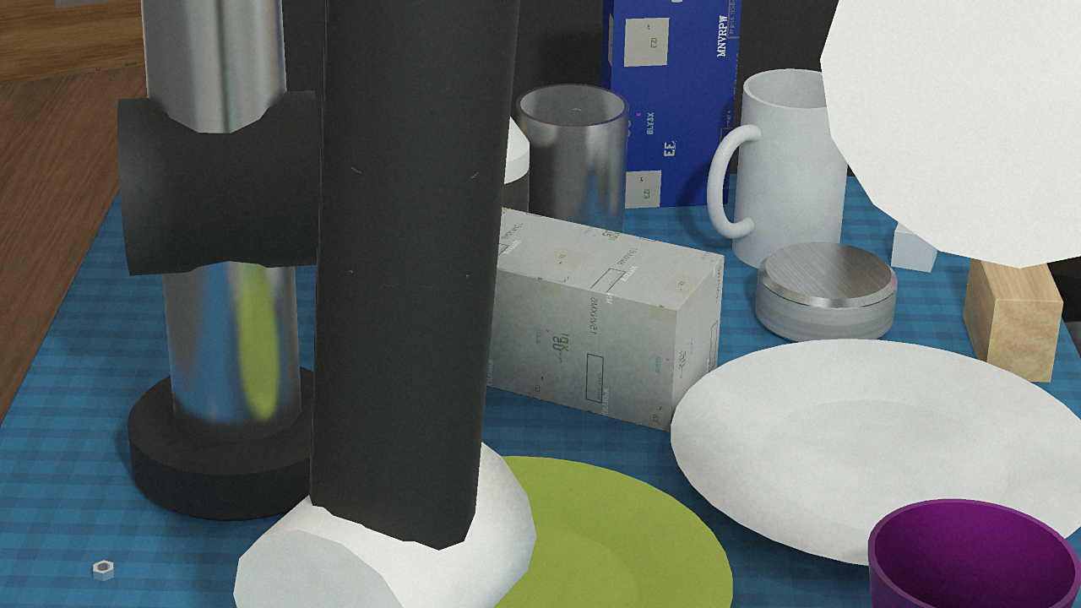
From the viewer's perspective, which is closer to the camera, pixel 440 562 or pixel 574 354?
pixel 440 562

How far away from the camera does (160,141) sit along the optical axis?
0.923m

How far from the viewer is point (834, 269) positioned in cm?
118.5

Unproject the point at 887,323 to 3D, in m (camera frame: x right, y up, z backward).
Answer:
(0.211, -0.012, -1.176)

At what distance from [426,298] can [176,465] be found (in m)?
0.374

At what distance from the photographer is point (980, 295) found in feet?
3.785

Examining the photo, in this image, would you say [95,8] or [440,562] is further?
[95,8]

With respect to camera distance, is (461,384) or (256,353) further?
(256,353)

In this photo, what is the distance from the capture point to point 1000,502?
3.336ft

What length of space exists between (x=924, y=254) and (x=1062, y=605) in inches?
18.86

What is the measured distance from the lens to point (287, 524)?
70.6 cm

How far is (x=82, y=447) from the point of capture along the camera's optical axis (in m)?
1.057

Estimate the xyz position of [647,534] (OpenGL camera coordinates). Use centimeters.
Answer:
(5.4, -11.6, -97.6)

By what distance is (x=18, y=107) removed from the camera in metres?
3.303

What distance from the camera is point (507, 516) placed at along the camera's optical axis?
0.744 meters

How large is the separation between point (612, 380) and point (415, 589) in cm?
40.1

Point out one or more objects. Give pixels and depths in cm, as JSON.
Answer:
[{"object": "plate", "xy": [871, 441], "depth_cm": 107.0}, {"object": "nut", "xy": [103, 571], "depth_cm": 94.9}]

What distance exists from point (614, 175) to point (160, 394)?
339mm
